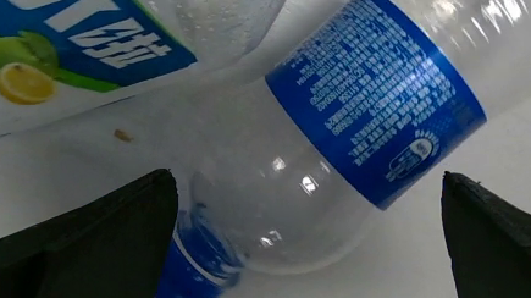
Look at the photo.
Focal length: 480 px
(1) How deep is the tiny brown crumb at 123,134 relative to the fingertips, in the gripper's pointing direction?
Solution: around 26 mm
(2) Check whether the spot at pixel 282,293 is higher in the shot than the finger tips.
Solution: no
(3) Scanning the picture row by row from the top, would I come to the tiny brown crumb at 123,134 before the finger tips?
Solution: yes
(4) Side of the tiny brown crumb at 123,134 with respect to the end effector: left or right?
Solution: left
